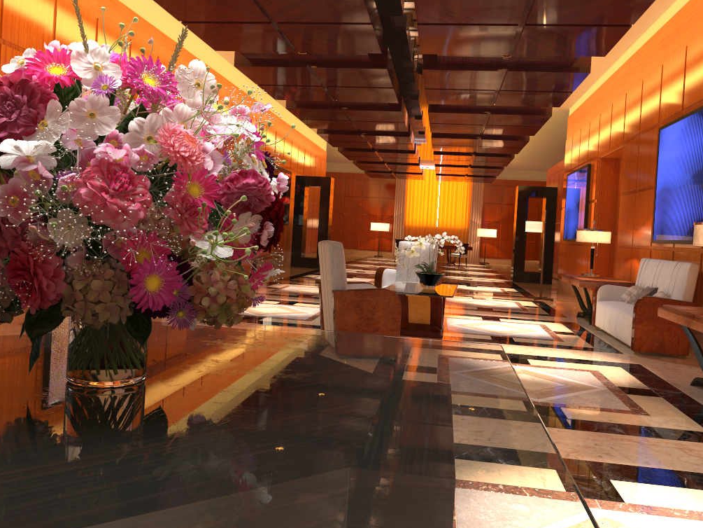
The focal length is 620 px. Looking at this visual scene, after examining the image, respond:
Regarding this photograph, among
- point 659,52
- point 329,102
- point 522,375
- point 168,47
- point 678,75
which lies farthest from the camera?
point 329,102

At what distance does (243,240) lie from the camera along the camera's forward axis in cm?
110

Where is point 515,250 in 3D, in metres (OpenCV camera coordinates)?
(4.23, -0.36, 16.04)

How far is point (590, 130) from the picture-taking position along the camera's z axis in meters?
11.8

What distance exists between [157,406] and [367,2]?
5.86m

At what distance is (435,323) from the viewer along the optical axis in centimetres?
657

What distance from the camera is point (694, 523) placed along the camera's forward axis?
245 centimetres

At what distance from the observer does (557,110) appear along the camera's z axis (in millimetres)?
14427

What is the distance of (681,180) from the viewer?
273 inches

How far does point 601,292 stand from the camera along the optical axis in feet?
25.4

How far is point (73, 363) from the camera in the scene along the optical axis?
1.12m

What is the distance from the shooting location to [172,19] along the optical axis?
368 inches

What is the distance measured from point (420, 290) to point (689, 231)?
9.88ft

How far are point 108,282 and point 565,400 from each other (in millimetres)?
3850

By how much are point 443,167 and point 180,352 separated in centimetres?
1897

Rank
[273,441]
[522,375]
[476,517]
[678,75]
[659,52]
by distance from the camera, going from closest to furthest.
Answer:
[476,517]
[273,441]
[522,375]
[678,75]
[659,52]

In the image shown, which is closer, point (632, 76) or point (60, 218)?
point (60, 218)

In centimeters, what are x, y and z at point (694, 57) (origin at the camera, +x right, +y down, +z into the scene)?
(384, -231, 685)

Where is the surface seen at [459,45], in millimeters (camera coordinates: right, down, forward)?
(1261, -2533, 7110)

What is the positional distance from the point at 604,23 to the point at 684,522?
16.9 ft

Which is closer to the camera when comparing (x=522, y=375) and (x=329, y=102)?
(x=522, y=375)

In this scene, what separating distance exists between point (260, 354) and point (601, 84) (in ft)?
37.5

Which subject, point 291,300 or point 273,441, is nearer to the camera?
point 273,441
